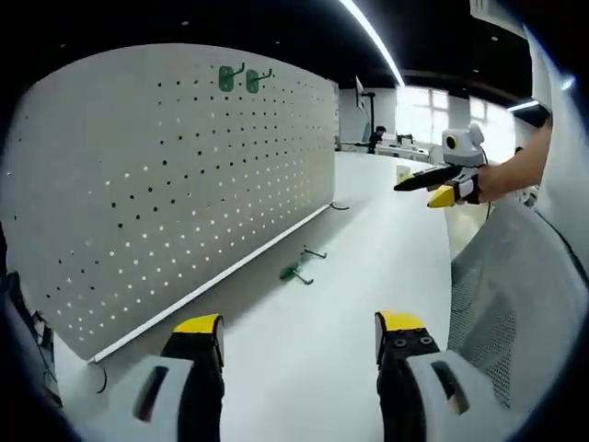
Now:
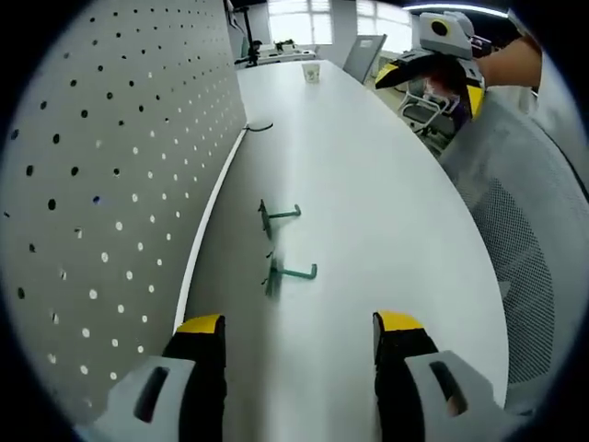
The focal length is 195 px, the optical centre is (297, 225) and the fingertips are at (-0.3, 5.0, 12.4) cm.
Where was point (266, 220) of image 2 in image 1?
[302, 252]
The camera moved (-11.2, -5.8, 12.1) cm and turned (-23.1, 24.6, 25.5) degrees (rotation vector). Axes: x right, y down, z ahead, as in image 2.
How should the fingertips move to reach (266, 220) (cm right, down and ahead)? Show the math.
In image 1: (302, 252)
Lens distortion: small
Without the rotation = (302, 252) rotated by (23.1, -24.6, -25.5) degrees = (208, 187)
Disparity in x = 208 - 266 = -58 px
Pixels from centre = 208 - 297 = -89 px
Depth = (focal length * move right - pixels from centre * move ahead) / disparity = (195 * (-11.2) - (-89) * 12.1) / (-58) = (-2184 - (-1076.9)) / (-58) = -1107.1 / (-58) = 19.1 cm
Right of the camera = (x - centre x) * depth / focal length = (266 - 297) * 19.1 / 195 = -3.0 cm
Down from the camera = (y - centre y) * depth / focal length = (220 - 225) * 19.1 / 195 = -0.5 cm
Offset = (right, down, depth) - fingertips = (-3.0, -0.5, 19.1) - (-0.3, 5.0, 12.4) = (-2.7, -5.5, 6.7) cm
Between the fingers? no
